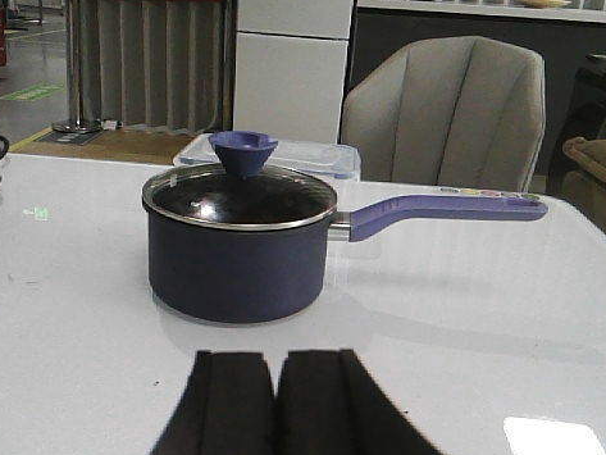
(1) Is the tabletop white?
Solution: Yes, the tabletop is white.
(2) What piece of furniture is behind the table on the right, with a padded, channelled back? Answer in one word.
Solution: Chair
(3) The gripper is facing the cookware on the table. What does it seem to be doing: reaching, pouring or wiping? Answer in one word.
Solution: Reaching
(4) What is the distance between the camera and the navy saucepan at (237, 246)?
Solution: Roughly 49 centimetres.
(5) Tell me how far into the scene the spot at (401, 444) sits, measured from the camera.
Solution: Roughly 9 centimetres.
